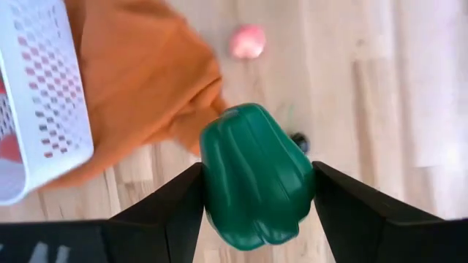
Before I do anything, I need to know how wide the green toy pepper at x=256, y=172 is. (Unit: centimetres)
Answer:
4.3 cm.
From where this photo was taken, how far away is the green toy pepper at x=256, y=172 (centimetres)?
Answer:
8.4 cm.
